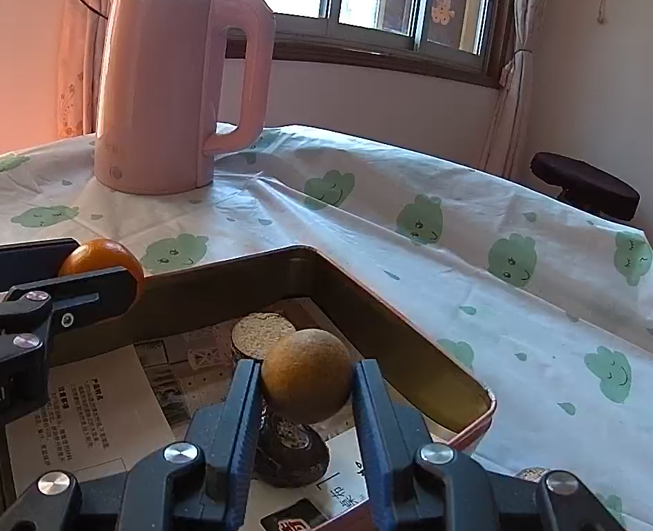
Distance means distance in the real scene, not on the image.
(1) What's the straight distance from the spot at pixel x=236, y=489 over to the spot at pixel x=40, y=238?
Solution: 322mm
(2) Assess if the spot at pixel x=236, y=489 is at a larger distance from the camera than the spot at pixel x=478, y=158. Write 1 for yes and 0 for no.
Solution: 0
(3) closest to cam between the spot at pixel x=465, y=218 and the spot at pixel x=514, y=81?
Solution: the spot at pixel x=465, y=218
(4) Where along the depth axis is the spot at pixel x=616, y=174, counting from the camera?
Solution: 1921mm
